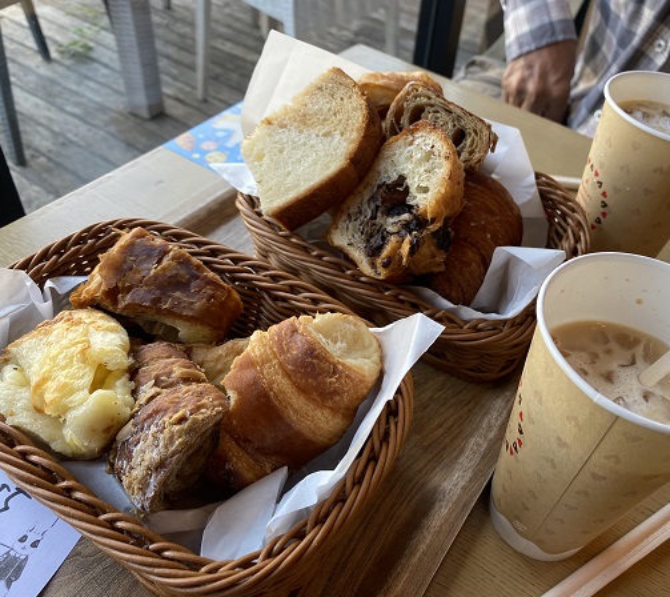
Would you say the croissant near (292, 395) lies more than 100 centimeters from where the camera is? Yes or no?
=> no
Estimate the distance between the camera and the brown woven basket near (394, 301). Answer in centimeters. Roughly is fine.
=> approximately 58 centimeters
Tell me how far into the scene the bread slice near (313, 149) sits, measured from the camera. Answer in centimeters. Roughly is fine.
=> approximately 63 centimeters
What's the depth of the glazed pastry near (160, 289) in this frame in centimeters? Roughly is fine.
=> approximately 56 centimeters
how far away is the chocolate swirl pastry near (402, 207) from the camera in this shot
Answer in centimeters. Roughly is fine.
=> approximately 60 centimeters
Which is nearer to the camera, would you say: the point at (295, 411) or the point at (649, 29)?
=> the point at (295, 411)
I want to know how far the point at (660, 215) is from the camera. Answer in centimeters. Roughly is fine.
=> approximately 61 centimeters
